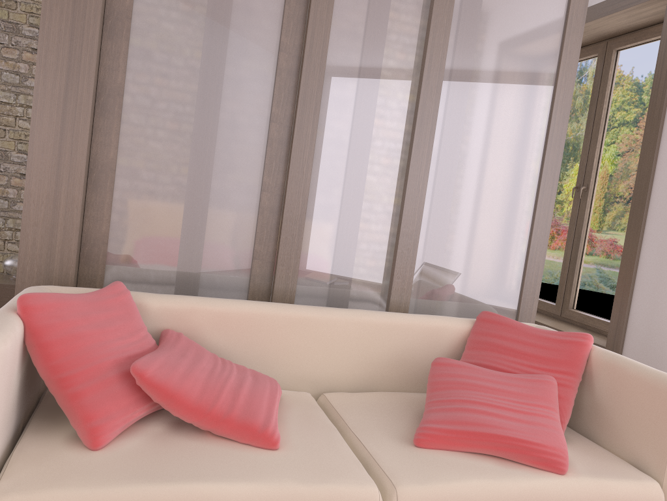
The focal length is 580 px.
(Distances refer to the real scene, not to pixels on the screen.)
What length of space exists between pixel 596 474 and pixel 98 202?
2.06 m

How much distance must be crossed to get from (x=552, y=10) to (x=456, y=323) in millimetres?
1550

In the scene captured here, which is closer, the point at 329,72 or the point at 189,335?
the point at 189,335

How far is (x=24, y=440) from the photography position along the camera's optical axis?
1575mm

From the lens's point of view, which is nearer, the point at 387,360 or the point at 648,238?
the point at 387,360

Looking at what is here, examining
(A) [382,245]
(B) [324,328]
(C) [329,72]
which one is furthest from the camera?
(A) [382,245]

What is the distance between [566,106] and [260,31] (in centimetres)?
150

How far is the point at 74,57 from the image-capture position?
2.15 metres

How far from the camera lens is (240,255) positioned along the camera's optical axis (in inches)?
99.8

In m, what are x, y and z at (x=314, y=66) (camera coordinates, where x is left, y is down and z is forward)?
(0.08, -0.79, 2.48)

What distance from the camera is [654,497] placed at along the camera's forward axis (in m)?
1.85

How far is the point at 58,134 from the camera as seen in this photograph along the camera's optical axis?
2.16m

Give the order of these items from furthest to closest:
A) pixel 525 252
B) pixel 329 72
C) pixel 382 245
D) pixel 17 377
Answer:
pixel 525 252 → pixel 382 245 → pixel 329 72 → pixel 17 377

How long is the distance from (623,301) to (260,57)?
2.76 metres

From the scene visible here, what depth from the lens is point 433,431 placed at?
6.14 ft

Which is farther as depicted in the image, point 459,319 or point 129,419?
point 459,319

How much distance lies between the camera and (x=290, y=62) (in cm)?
249

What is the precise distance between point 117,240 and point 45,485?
120 centimetres

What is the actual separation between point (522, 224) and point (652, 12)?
2256 mm

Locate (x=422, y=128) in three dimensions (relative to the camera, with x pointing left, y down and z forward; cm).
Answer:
(-40, -55, 260)

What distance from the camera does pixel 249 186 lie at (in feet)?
8.24

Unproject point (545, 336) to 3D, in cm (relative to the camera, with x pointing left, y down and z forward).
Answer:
(-86, 35, 234)

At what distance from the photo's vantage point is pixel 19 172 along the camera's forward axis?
15.4 ft
